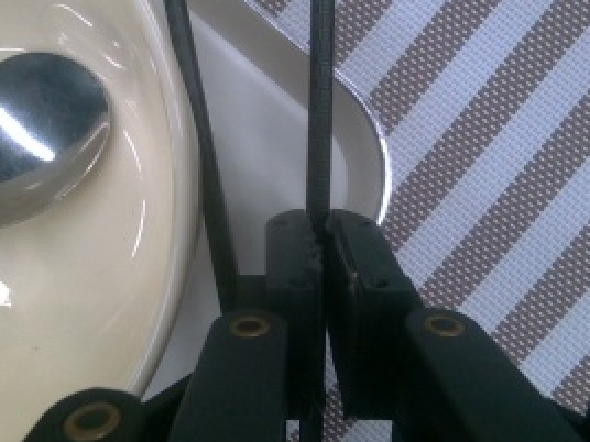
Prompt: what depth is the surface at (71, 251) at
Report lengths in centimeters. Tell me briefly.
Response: The estimated depth of the surface at (71, 251) from the camera is 12.4 centimeters.

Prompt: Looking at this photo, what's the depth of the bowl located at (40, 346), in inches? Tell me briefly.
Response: Relative to the camera, the bowl located at (40, 346) sits at a depth of 4.8 inches.

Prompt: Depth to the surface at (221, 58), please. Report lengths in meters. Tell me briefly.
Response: Seen from the camera, the surface at (221, 58) lies at a depth of 0.131 meters.

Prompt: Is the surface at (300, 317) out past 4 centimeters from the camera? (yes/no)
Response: Yes

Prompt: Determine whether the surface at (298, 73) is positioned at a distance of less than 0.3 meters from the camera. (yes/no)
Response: Yes

